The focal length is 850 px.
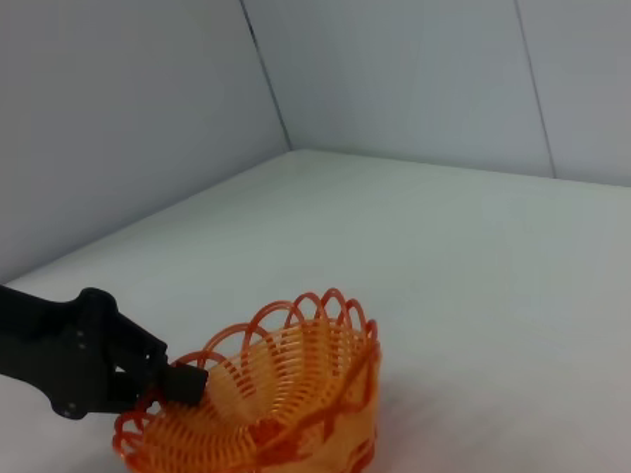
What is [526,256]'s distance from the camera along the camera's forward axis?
53.8 centimetres

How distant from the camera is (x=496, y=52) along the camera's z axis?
2.082ft

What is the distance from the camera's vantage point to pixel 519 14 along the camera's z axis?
1.959ft

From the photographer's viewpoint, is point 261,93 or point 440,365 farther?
point 261,93

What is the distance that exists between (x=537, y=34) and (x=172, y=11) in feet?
1.416

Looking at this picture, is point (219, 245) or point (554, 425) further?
point (219, 245)

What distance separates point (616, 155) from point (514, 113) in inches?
3.66

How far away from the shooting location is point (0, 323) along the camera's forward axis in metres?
0.379

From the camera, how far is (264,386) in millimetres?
449

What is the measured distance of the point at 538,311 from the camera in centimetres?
47.1

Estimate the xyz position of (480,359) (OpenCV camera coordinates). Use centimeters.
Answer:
(8.6, 6.4, 44.6)

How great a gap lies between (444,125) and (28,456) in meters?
0.421

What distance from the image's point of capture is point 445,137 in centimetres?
73.6

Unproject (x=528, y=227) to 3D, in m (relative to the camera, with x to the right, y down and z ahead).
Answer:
(0.144, -0.006, 0.577)

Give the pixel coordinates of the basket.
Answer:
[275,423]

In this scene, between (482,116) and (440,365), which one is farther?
(482,116)

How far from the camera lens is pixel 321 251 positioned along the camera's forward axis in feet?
2.147

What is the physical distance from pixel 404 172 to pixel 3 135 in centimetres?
38.8
